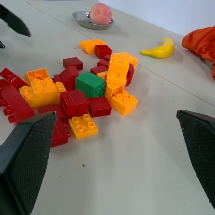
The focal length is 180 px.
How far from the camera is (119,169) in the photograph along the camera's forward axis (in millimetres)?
212

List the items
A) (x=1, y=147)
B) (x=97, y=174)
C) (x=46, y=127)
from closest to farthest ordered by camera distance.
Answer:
(x=1, y=147) < (x=46, y=127) < (x=97, y=174)

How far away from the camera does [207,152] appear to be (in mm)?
73

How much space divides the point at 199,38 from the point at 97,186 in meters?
0.496

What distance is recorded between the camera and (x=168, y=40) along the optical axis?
1.741ft

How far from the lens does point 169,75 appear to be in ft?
1.347

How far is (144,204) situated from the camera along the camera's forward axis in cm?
18.6

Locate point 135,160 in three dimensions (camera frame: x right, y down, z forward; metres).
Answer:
(0.037, 0.067, 0.225)

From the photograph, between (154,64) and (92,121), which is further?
(154,64)

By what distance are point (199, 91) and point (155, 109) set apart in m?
0.143

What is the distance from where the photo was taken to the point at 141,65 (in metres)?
0.423

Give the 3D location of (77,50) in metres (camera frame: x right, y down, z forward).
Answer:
(-0.071, -0.134, 0.416)

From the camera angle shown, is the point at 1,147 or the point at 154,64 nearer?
the point at 1,147

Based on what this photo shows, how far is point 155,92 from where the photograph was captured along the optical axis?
34.7 centimetres

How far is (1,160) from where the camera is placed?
0.059 meters

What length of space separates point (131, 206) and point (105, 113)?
13.1cm

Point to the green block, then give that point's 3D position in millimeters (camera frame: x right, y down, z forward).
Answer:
(90, 84), at (-26, -35, 269)

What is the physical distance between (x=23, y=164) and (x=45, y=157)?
2.0 cm
